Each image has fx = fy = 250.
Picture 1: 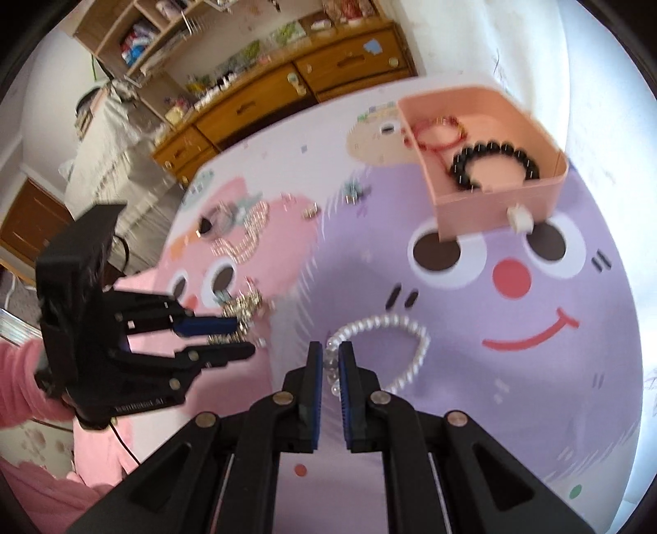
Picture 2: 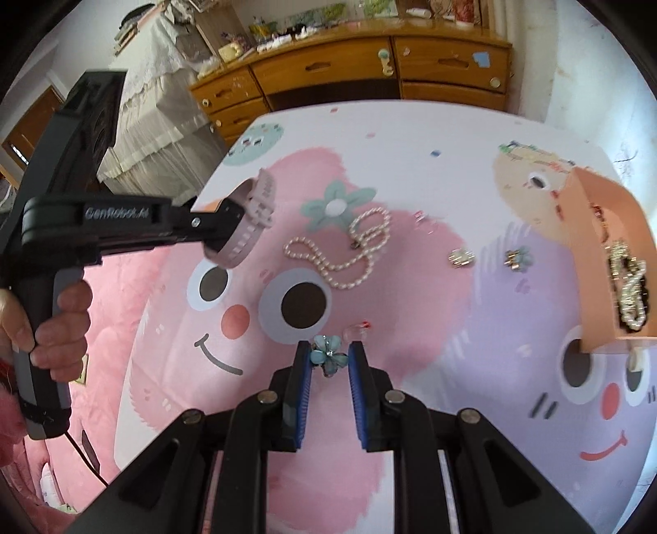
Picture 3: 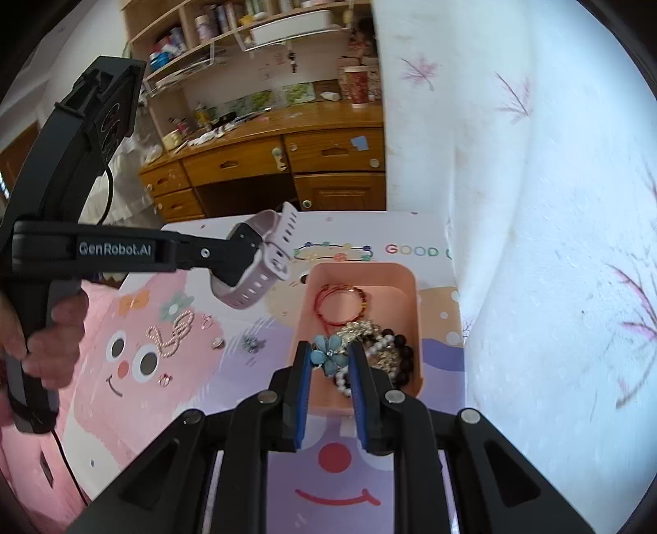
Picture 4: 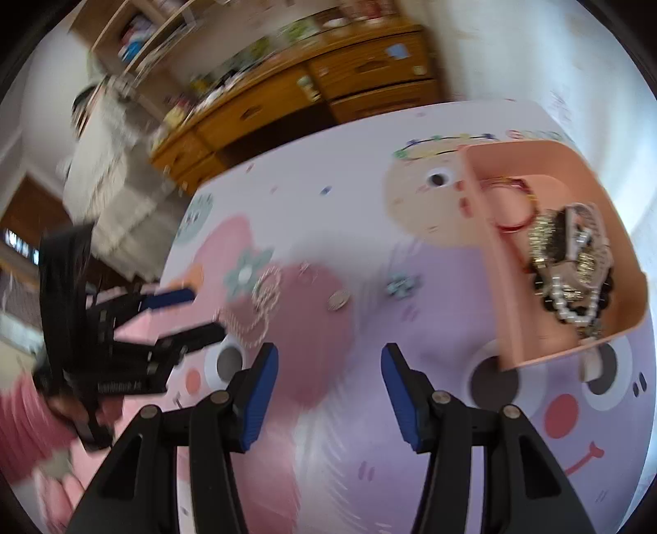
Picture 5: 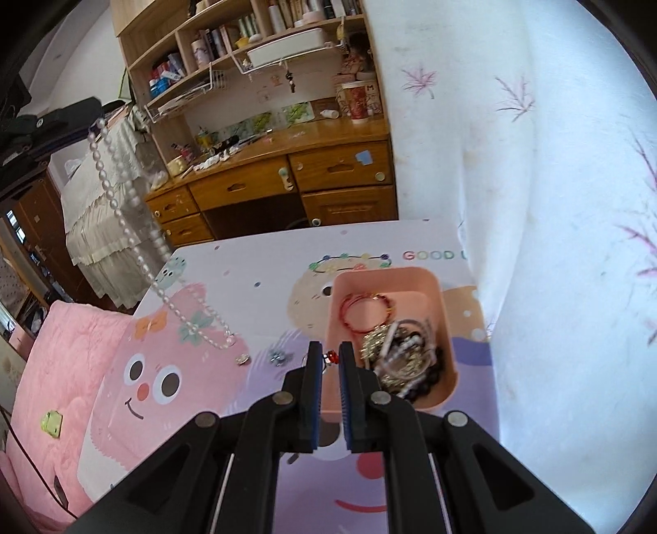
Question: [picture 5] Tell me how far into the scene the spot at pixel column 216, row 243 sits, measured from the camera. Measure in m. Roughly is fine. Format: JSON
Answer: {"result_m": 0.54}

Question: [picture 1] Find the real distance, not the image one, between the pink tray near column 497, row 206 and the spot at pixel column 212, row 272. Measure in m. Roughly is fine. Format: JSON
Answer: {"result_m": 0.33}

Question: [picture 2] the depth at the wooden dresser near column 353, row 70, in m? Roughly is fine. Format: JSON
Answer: {"result_m": 0.56}

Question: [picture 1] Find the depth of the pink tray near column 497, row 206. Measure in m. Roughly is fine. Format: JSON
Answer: {"result_m": 0.15}

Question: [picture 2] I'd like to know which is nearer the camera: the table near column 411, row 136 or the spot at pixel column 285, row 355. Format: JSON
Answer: {"result": "spot at pixel column 285, row 355"}

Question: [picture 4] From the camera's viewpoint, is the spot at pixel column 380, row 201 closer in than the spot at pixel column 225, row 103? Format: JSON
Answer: {"result": true}

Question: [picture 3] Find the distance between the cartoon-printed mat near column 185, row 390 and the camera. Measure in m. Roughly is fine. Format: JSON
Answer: {"result_m": 0.27}

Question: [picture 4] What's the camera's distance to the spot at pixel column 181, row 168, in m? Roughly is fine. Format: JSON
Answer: {"result_m": 0.89}

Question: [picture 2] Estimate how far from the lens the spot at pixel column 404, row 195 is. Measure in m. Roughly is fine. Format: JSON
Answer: {"result_m": 0.23}

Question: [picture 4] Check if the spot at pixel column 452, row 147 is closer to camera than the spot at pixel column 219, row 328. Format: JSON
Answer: {"result": false}

